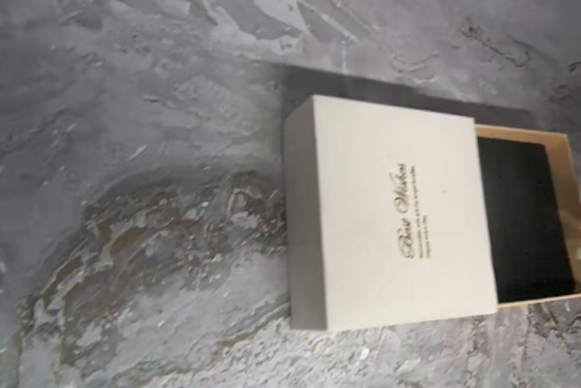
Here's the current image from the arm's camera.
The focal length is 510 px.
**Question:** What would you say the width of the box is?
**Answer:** 9.0 centimetres

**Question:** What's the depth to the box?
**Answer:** 23.4 centimetres

